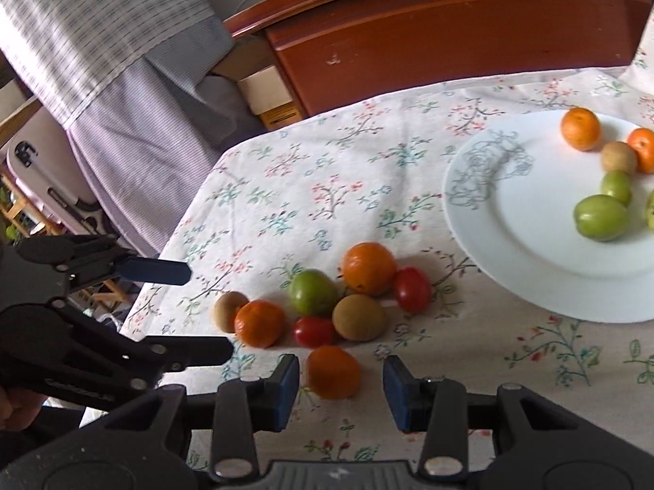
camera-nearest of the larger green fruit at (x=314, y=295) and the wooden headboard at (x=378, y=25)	larger green fruit
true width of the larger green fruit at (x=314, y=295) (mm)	30
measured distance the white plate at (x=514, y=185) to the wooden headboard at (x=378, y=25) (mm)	220
